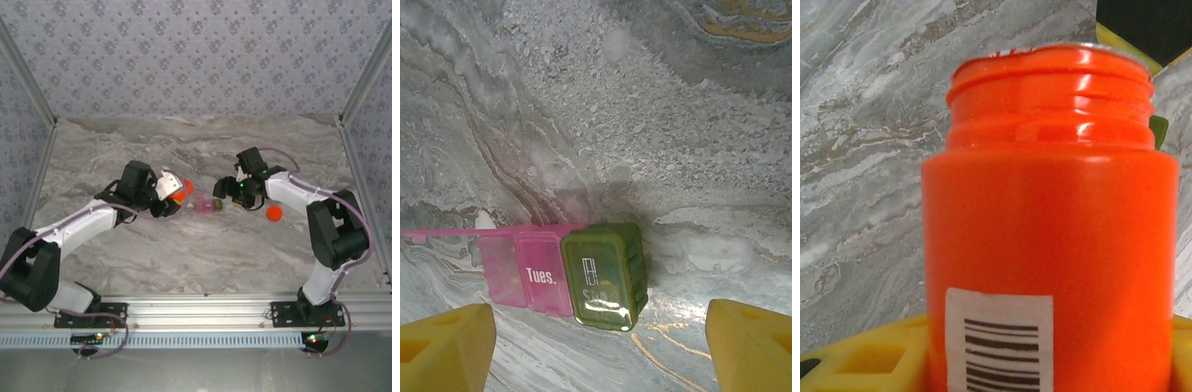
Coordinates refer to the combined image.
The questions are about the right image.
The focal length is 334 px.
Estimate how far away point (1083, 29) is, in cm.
28.7
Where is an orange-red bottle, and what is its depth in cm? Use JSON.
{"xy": [1048, 220], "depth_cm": 5.2}
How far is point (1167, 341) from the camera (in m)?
0.063
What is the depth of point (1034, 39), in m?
0.290
